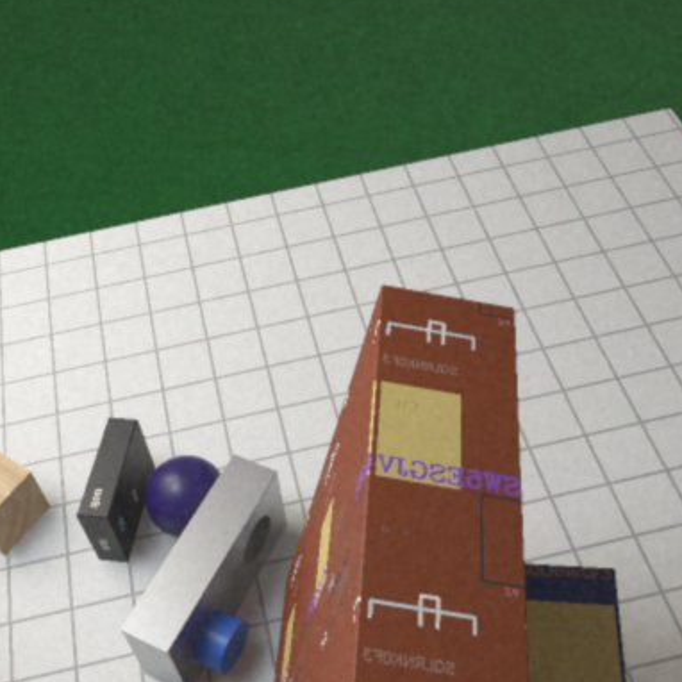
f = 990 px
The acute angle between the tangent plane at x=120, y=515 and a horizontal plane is 90 degrees.
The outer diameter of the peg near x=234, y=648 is 1 in.
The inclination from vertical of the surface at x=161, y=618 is 90 degrees.
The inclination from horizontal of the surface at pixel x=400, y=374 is 13 degrees.
